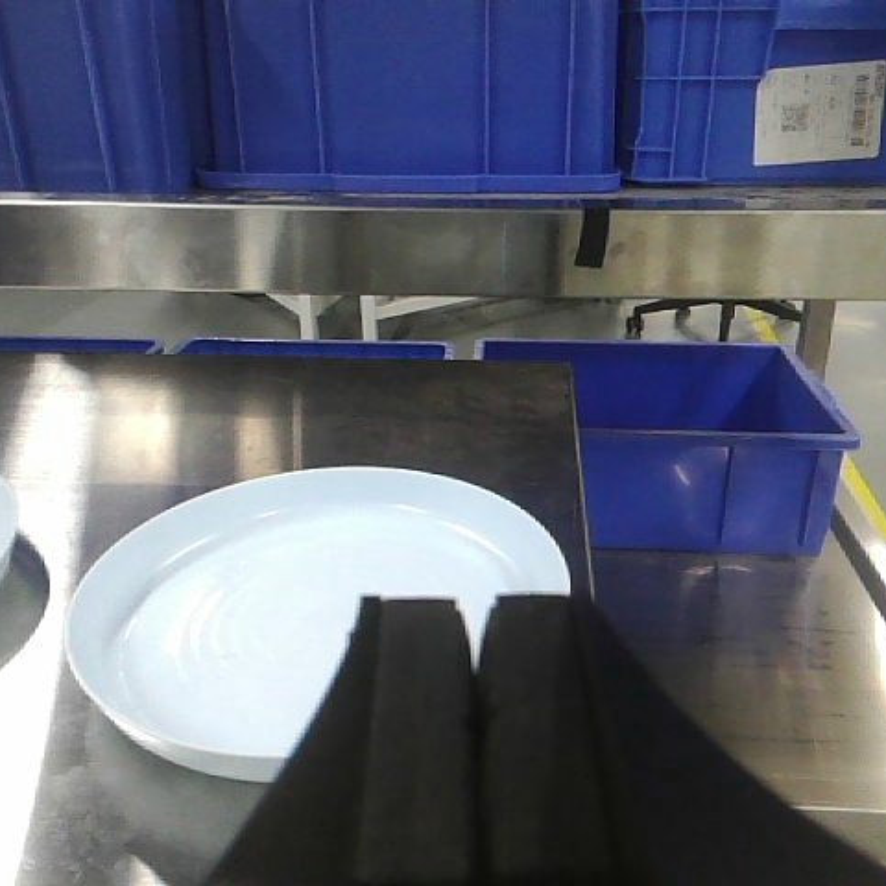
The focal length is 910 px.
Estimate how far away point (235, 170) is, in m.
0.76
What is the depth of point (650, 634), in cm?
101.4
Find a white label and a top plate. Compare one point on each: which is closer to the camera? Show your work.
White label: pixel (822, 111), depth ≈ 72.9 cm
Top plate: pixel (205, 635), depth ≈ 34.7 cm
Compare the depths: 34.7 < 72.9
Closer: top plate
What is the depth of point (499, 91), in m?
0.73
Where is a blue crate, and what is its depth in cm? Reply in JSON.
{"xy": [715, 443], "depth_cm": 109.1}
